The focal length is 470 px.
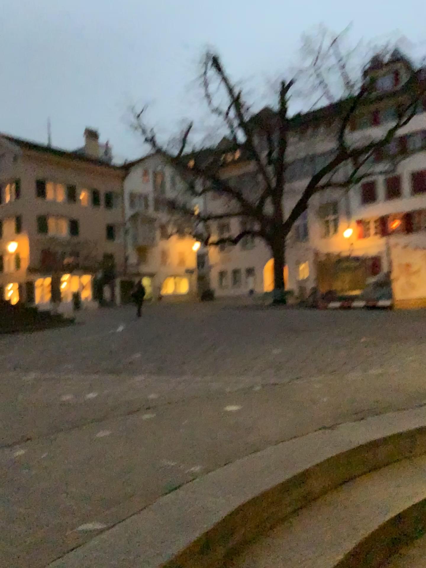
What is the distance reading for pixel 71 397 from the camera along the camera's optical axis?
4.09m

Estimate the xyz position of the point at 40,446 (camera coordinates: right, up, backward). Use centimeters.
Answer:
(-101, -99, -278)

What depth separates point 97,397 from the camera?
408 cm

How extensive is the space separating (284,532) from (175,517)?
1.45 feet

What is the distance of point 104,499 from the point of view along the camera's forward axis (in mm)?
1855

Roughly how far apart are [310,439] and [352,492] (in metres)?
0.38

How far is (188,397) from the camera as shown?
4.03 meters

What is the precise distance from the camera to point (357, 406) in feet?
10.5

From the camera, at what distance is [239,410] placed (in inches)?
133

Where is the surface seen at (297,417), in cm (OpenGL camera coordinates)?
(54, -89, -302)

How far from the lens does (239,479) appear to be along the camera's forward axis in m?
2.02

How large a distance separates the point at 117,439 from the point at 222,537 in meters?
1.34

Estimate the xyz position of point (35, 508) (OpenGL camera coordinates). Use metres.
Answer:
(-0.68, -0.88, -1.82)

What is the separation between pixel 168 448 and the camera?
2.51 metres

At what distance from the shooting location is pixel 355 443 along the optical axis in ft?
8.05
